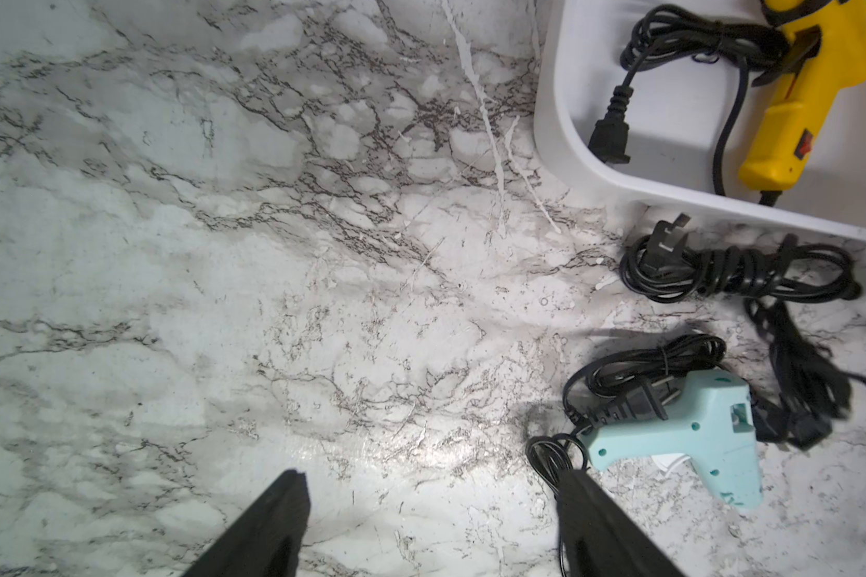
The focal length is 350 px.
the yellow glue gun at (816, 5) in-plane gripper correction:
right: 0.215 metres / up: 0.133 metres
the teal hot melt glue gun at (708, 429) lateral offset from the gripper axis:
right: 0.184 metres
sensor-to-yellow glue gun at (816, 5) distance:
0.193 metres
measured depth of the teal hot melt glue gun at (708, 429):
0.227 metres
